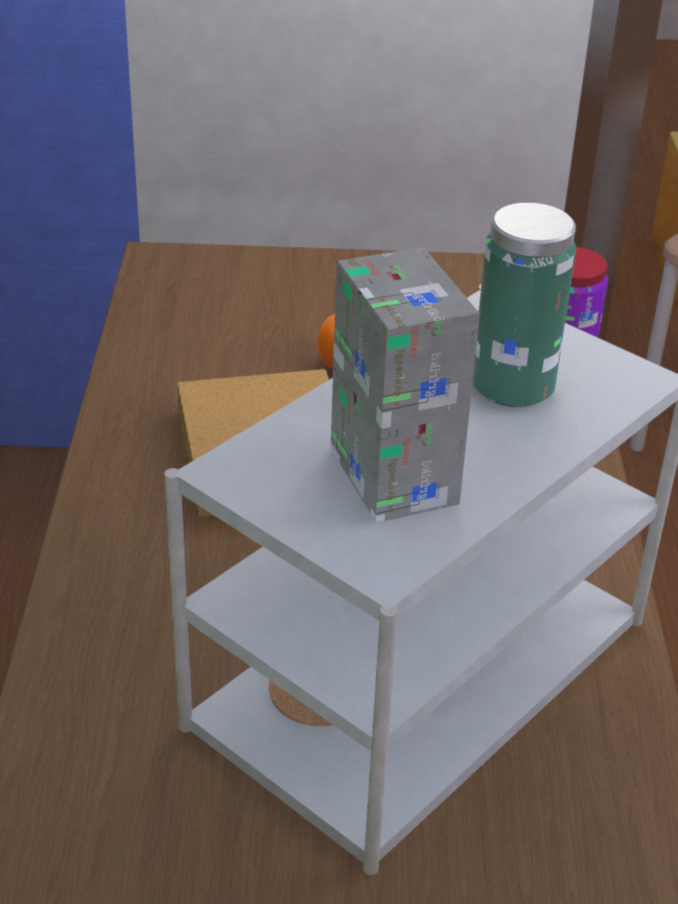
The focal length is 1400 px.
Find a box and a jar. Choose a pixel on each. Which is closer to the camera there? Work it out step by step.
Box: pixel (402, 381), depth ≈ 94.8 cm
Jar: pixel (523, 304), depth ≈ 107.5 cm
Depths: 94.8 < 107.5
Closer: box
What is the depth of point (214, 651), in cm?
130.4
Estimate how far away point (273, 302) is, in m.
1.803
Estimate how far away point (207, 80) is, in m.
1.967
